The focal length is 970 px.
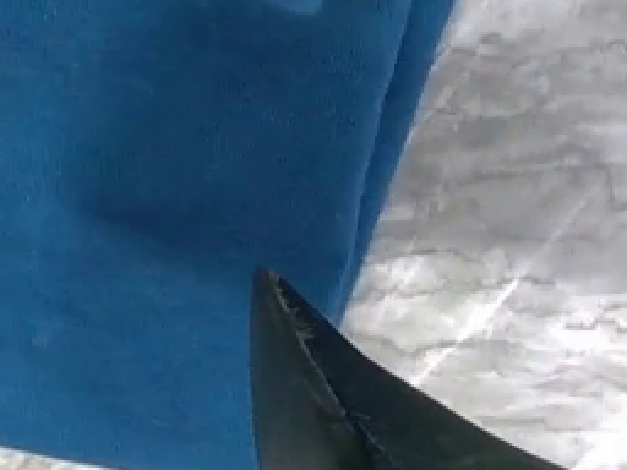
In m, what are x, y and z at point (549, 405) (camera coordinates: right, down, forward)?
(0.046, 0.033, 0.203)

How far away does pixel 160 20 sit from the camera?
0.503 ft

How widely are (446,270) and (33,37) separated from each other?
88 millimetres

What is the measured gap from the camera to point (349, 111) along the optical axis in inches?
6.35

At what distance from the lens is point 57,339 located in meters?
0.181

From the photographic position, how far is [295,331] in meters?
0.117

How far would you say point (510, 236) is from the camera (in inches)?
7.27

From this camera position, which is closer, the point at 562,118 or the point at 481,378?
the point at 562,118

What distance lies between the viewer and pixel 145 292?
17.6 centimetres

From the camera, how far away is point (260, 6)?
0.153 m

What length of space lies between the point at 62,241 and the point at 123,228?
0.012 meters

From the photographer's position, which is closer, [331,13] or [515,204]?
[331,13]

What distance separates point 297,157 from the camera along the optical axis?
165 mm

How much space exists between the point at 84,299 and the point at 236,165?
0.130 ft

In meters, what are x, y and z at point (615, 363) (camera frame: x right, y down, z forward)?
(0.057, 0.024, 0.198)

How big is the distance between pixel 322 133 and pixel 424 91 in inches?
0.82

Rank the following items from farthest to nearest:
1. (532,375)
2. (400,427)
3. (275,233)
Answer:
(532,375) > (275,233) > (400,427)

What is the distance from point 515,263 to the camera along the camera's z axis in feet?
0.615

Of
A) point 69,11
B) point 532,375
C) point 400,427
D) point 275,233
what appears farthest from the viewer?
point 532,375

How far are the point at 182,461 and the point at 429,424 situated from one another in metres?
0.116

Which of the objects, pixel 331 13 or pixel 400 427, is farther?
pixel 331 13

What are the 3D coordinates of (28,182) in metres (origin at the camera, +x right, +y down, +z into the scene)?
(-0.051, -0.009, 0.166)
